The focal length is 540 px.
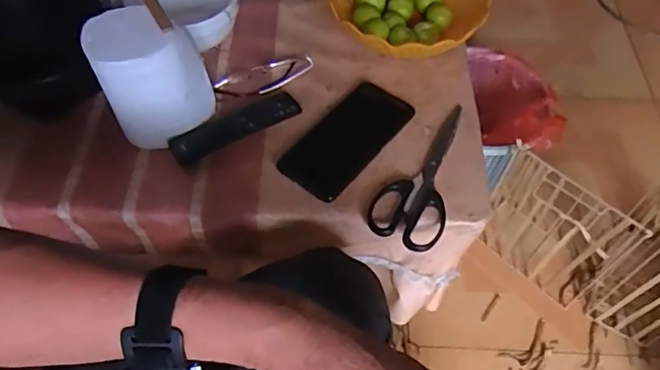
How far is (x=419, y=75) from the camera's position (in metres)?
0.65

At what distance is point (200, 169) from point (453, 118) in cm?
29.1

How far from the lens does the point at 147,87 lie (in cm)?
51.8

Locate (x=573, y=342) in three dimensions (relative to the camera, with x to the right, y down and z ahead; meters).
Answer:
(0.411, 0.266, 0.909)

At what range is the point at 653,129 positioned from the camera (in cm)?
119.1

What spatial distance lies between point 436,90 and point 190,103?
286 mm

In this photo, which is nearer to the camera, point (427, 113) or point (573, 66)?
point (427, 113)

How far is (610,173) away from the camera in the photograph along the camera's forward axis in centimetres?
114.6

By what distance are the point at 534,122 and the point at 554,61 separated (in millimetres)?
459

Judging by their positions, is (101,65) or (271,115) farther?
(271,115)

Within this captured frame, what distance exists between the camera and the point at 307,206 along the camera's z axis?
0.55 metres

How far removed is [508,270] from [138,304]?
2.603 feet

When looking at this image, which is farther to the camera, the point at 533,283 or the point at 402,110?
the point at 533,283

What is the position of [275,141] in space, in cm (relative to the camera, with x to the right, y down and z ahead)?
(-6.0, -4.8, 59.0)

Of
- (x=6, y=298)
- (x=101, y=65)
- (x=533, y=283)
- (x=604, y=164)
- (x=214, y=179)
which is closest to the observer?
(x=6, y=298)

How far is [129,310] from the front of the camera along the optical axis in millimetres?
302

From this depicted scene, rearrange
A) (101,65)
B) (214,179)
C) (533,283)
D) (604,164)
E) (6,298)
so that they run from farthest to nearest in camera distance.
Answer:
(604,164) → (533,283) → (214,179) → (101,65) → (6,298)

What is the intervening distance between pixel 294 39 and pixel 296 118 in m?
0.12

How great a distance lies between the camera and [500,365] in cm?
89.0

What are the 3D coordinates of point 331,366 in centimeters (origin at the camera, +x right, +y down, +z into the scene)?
(0.1, 9.6, 28.5)

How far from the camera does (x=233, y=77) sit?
2.074ft

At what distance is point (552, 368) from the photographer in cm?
88.3

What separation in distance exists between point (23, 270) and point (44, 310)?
2.5cm
